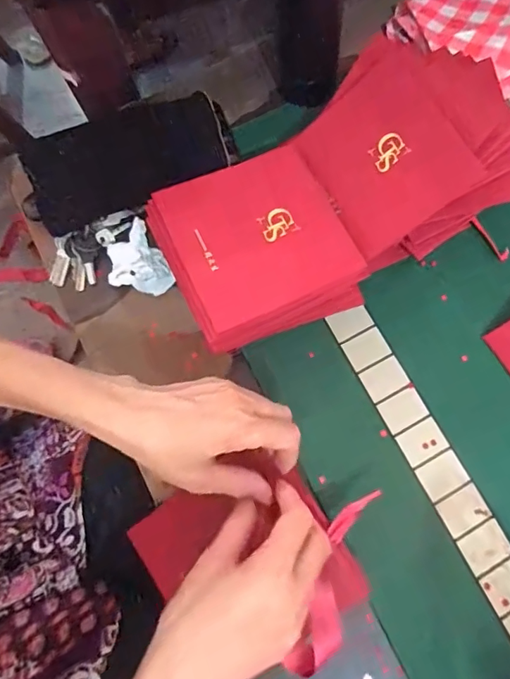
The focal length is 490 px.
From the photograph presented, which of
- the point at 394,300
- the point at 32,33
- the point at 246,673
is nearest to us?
the point at 246,673

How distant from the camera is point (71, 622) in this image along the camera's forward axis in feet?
1.526

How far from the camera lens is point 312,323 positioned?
17.82 inches

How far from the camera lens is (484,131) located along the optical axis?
0.374 metres

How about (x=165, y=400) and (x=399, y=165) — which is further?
(x=399, y=165)

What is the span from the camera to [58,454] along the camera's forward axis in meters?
0.481

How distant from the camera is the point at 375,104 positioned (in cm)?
40.2

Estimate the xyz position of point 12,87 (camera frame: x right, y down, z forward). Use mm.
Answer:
(-545, -569, 1061)

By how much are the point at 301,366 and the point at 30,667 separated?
0.320 meters

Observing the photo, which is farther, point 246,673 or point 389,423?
point 389,423

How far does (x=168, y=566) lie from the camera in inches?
16.23

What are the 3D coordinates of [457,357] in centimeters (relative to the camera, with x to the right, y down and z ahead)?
(19.1, 1.5, 45.5)

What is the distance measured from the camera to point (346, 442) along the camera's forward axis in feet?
1.426

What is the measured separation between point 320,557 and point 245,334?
0.173 meters

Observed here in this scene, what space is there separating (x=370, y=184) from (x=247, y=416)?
8.95 inches

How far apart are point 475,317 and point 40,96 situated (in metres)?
1.099

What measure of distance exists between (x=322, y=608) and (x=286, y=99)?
0.465 metres

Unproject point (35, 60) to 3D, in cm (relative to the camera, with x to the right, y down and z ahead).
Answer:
(-52.6, -67.2, 112.0)

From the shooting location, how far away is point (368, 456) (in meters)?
0.430

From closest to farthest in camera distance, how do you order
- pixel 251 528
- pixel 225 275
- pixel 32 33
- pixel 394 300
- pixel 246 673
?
pixel 246 673, pixel 251 528, pixel 225 275, pixel 394 300, pixel 32 33

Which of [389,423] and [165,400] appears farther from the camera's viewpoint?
[389,423]

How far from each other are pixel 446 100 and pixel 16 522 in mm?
504

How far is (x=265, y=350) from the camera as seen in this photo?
1.496 ft
